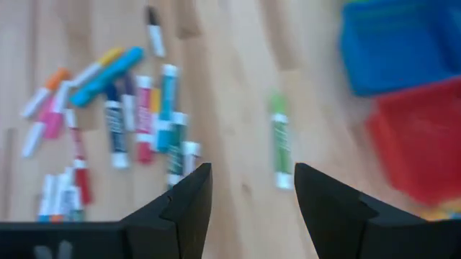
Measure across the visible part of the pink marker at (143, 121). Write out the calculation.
True size ~ 11.9 cm
Edges: (143, 76), (144, 163)
Apparent size = sqrt((144 - 143)**2 + (163 - 76)**2) = 87 px
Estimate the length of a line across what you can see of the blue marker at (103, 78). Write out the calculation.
True size ~ 12.1 cm
Edges: (74, 103), (141, 48)
Apparent size = sqrt((141 - 74)**2 + (103 - 48)**2) = 87 px
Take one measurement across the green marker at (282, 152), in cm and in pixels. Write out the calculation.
True size ~ 12.8 cm
Edges: (277, 92), (285, 189)
Apparent size = sqrt((285 - 277)**2 + (189 - 92)**2) = 97 px
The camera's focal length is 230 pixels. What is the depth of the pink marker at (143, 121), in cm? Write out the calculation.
Distance = focal length * true size / apparent size = 230 * 11.9 / 87 = 31.5 cm
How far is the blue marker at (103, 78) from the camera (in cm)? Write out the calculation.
Distance = focal length * true size / apparent size = 230 * 12.1 / 87 = 32.0 cm
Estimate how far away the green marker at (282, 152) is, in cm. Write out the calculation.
Distance = focal length * true size / apparent size = 230 * 12.8 / 97 = 30.4 cm
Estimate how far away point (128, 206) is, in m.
0.297
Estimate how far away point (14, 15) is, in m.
0.381
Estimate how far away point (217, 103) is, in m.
0.323
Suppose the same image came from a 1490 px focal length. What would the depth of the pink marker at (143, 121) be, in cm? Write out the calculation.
Distance = focal length * true size / apparent size = 1490 * 11.9 / 87 = 203.8 cm
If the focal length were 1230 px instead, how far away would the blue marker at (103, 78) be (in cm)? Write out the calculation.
Distance = focal length * true size / apparent size = 1230 * 12.1 / 87 = 171.1 cm
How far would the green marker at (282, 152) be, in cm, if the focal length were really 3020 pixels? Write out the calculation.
Distance = focal length * true size / apparent size = 3020 * 12.8 / 97 = 398.5 cm
